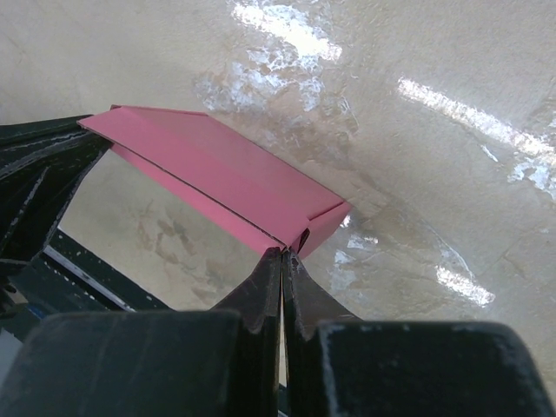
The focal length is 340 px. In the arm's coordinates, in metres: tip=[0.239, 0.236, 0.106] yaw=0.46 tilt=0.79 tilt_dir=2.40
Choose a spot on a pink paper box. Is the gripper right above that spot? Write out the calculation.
Pink paper box: at (257, 197)
Going straight down, the gripper lands at: (330, 220)
Error right in the picture ≈ -0.013 m
Error up in the picture ≈ 0.024 m
Picture right, in the arm's axes = (cos(yaw), sin(yaw)) = (cos(0.46), sin(0.46)) = (0.896, 0.444)
Picture up, in the arm's axes = (-sin(yaw), cos(yaw)) = (-0.444, 0.896)
Move = error right × picture right + error up × picture up = -0.013 × (0.896, 0.444) + 0.024 × (-0.444, 0.896) = (-0.022, 0.016) m
Goal = tip + move = (0.239, 0.236) + (-0.022, 0.016) = (0.217, 0.252) m
Distance to move = √((-0.022)² + 0.016²) = 0.027 m
Lined up (within 0.02 m)? 0.027 ≥ 0.02, so no
